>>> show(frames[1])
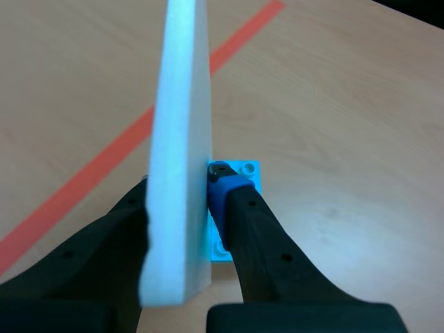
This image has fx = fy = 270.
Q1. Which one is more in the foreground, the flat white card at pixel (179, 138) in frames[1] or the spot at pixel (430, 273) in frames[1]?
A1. flat white card at pixel (179, 138) in frames[1]

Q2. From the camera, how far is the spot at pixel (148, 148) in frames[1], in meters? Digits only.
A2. 0.234

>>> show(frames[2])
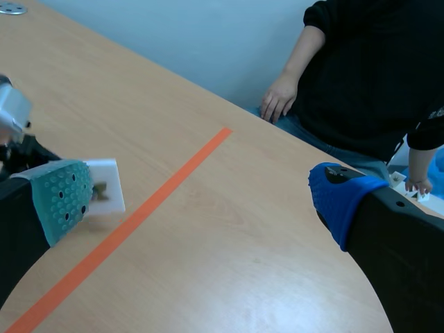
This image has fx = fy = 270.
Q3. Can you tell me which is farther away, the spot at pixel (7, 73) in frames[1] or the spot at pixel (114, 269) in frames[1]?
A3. spot at pixel (7, 73) in frames[1]

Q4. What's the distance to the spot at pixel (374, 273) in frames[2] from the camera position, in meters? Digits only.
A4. 0.081

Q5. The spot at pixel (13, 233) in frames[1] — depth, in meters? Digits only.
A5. 0.191

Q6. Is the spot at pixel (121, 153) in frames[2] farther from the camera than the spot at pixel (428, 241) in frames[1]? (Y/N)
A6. Y.

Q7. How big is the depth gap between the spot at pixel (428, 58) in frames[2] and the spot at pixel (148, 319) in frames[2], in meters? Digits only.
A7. 0.345

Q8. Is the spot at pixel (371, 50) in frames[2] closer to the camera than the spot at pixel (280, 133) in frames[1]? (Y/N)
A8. N.

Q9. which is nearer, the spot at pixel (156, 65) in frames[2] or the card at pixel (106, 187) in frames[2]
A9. card at pixel (106, 187) in frames[2]

